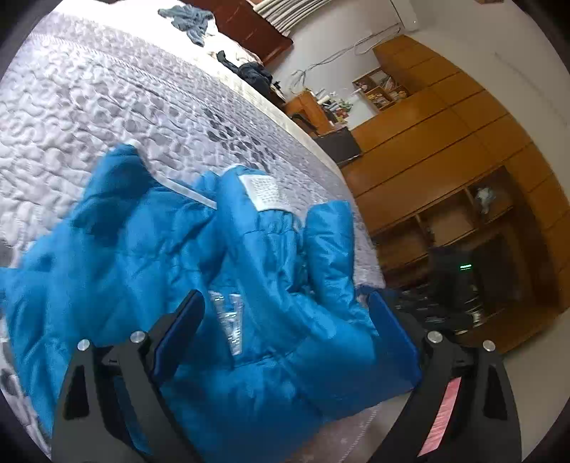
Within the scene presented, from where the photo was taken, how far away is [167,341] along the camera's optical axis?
71 mm

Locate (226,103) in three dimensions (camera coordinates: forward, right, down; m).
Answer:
(0.398, -0.128, -0.285)

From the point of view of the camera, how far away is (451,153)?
4.621 feet

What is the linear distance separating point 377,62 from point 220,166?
3.562 meters

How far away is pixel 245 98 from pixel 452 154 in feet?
5.988

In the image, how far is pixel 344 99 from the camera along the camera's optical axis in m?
2.890

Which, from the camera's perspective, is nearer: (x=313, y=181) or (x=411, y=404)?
(x=411, y=404)

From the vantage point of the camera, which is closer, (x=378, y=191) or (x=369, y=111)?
(x=378, y=191)

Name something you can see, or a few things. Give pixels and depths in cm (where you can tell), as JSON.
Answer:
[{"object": "quilted bedspread", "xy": [89, 99]}, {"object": "blue jacket", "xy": [150, 249], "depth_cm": 12.8}]

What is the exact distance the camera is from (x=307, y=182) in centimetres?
55.9

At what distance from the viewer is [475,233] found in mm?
1473

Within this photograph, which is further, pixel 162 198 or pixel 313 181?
pixel 313 181

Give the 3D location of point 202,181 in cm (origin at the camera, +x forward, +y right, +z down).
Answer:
(23.1, -9.5, -6.2)

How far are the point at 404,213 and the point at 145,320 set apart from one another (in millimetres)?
1909

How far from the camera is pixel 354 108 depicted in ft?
9.429

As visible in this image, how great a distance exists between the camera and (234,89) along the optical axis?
0.480 m

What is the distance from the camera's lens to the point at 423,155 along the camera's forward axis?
158.8 centimetres

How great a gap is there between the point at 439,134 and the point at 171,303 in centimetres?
223.4
